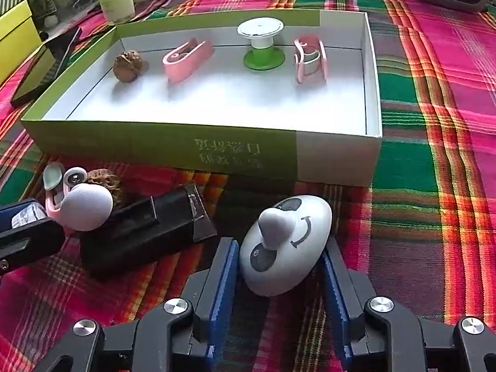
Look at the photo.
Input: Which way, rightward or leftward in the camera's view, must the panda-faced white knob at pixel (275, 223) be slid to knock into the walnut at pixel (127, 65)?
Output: leftward
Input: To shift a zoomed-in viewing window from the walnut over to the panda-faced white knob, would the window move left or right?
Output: right
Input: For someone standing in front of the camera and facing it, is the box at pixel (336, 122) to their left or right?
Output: left
